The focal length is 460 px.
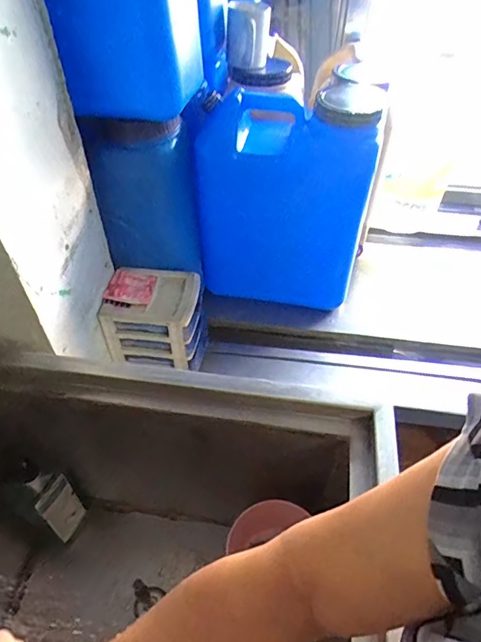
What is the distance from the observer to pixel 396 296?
1426 millimetres

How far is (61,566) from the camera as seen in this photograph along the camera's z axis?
85.2 cm

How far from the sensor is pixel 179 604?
0.339 meters

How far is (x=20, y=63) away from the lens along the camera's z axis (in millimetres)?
536

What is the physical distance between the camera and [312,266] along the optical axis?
1029 millimetres

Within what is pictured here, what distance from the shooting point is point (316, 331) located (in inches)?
41.32

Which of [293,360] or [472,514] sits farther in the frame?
[293,360]

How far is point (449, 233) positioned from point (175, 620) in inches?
55.43

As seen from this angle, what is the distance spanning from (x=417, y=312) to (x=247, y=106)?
0.929 metres

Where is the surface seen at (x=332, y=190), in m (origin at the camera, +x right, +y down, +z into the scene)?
(0.186, -0.262, 0.921)

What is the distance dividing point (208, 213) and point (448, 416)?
629 mm

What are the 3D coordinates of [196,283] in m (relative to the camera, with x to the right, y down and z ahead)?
(-0.086, -0.073, 0.890)

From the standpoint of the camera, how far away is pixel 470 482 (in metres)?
0.231

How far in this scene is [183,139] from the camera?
83.0cm

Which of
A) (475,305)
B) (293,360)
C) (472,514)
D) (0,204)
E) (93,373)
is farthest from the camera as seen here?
(475,305)

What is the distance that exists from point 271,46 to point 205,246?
46.5 centimetres

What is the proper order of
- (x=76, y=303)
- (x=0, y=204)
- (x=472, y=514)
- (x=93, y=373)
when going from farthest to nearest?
(x=76, y=303) > (x=93, y=373) > (x=0, y=204) > (x=472, y=514)

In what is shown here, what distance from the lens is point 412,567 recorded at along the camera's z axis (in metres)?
0.257

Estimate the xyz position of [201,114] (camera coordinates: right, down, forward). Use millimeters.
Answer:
(-70, -371, 821)

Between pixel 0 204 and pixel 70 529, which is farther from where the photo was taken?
pixel 70 529

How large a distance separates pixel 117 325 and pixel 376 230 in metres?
0.913

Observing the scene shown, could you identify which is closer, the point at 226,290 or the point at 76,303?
the point at 76,303

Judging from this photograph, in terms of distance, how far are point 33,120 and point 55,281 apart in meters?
0.216
